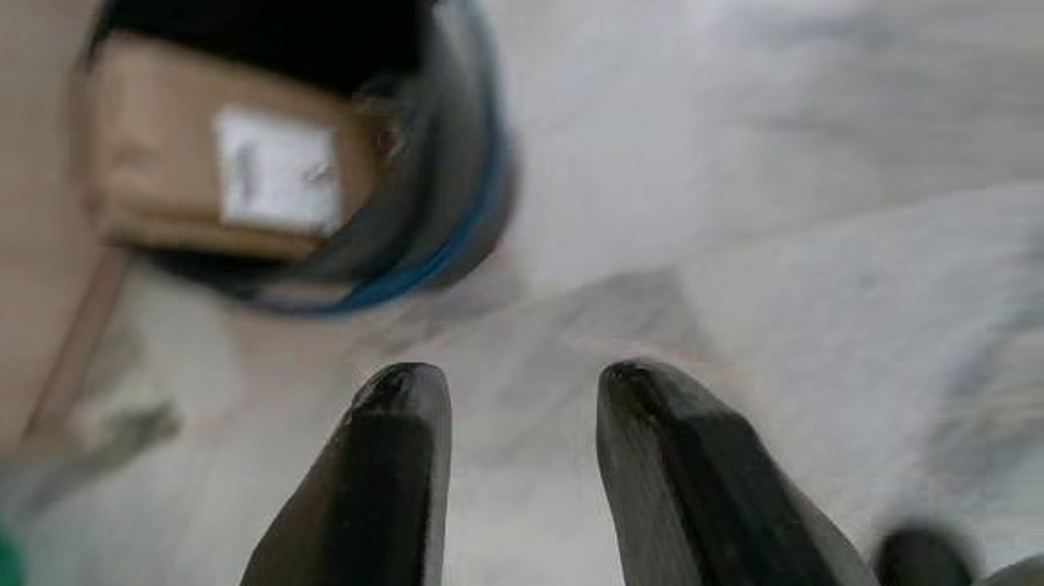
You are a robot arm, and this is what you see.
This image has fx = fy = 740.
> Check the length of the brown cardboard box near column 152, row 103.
About 24.0 centimeters.
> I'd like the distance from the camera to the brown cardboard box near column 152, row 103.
About 52.2 centimeters.
